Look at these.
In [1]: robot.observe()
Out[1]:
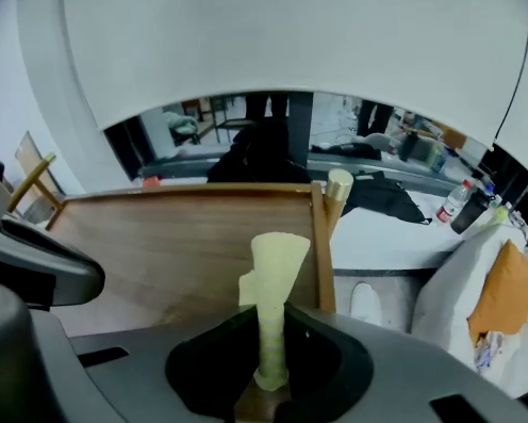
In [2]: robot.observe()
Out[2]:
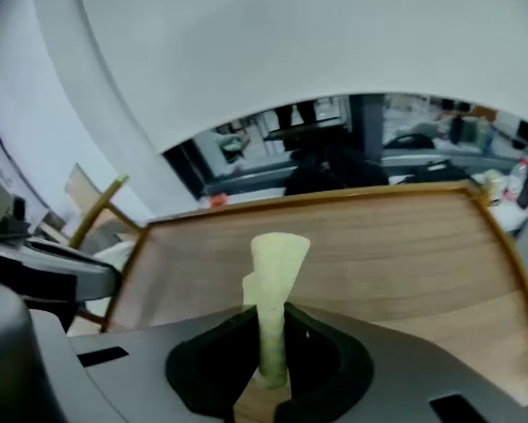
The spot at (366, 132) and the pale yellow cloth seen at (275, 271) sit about 60 cm from each other.
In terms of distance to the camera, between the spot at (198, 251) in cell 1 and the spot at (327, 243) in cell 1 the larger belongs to the spot at (198, 251) in cell 1.
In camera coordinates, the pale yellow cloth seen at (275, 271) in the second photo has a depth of 10 cm.
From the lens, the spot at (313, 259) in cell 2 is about 17 cm away.
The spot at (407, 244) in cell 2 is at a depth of 14 cm.
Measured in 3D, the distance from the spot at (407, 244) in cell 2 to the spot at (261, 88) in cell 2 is 52 cm.
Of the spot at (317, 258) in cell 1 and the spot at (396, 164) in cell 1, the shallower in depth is the spot at (317, 258) in cell 1.
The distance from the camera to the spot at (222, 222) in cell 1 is 18 cm.
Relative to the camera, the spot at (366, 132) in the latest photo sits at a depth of 47 cm.
